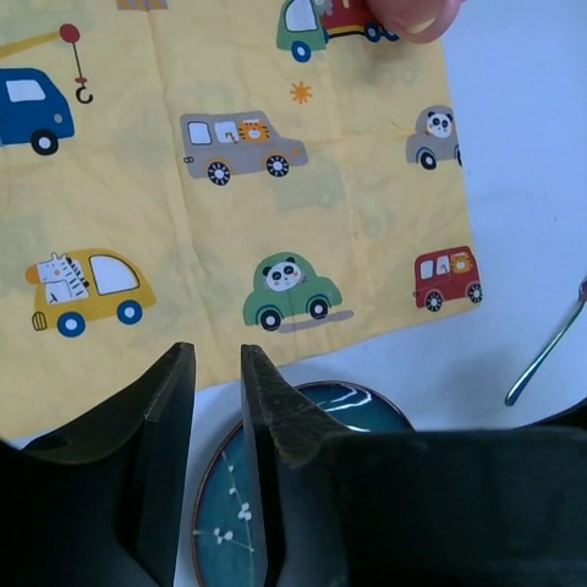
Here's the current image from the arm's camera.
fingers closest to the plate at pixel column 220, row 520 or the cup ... the plate
